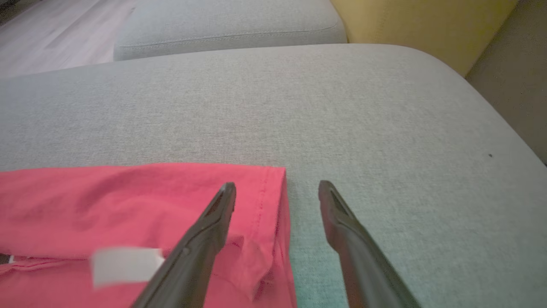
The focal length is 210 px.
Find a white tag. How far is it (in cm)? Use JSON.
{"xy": [122, 264], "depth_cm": 13.2}
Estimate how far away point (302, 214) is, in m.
0.162
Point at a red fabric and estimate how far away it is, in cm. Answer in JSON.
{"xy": [77, 210], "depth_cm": 15.0}
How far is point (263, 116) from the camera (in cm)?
22.0
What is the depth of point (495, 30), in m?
0.418
